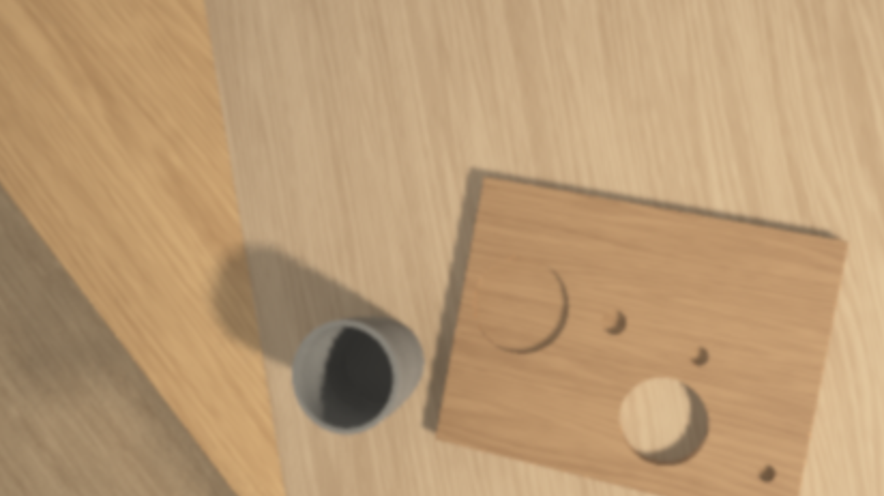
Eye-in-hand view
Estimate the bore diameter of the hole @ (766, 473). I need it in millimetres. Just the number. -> 8
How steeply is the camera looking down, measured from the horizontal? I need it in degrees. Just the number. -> 74
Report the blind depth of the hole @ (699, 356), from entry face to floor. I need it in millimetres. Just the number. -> 4
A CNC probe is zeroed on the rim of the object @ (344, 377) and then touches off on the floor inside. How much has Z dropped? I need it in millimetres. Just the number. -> 50
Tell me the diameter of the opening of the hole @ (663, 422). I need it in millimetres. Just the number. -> 44
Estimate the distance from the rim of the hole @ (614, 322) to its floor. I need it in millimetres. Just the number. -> 4
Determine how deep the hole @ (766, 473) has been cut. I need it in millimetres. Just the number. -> 4
